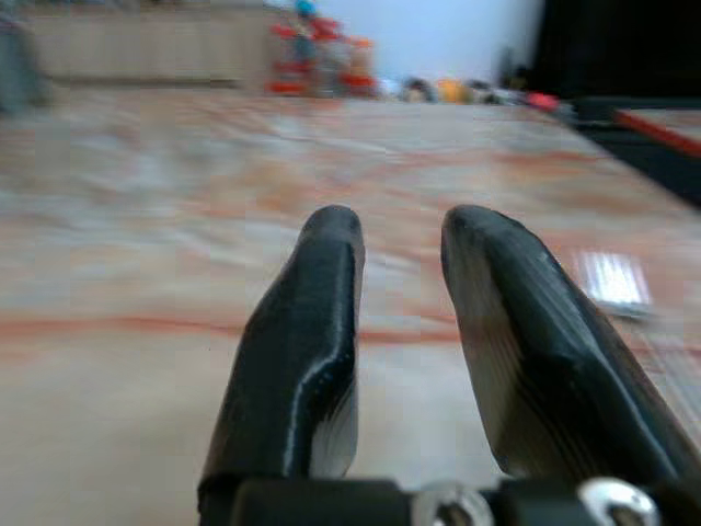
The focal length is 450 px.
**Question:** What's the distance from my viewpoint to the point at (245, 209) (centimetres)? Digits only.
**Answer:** 44.3

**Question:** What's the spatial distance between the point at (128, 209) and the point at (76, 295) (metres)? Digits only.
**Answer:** 0.157

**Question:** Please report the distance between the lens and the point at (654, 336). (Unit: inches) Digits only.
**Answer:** 11.2

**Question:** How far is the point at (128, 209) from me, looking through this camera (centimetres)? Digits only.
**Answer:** 42.3

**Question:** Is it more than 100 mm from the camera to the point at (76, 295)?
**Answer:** Yes

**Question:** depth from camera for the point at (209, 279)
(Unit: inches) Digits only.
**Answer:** 12.4

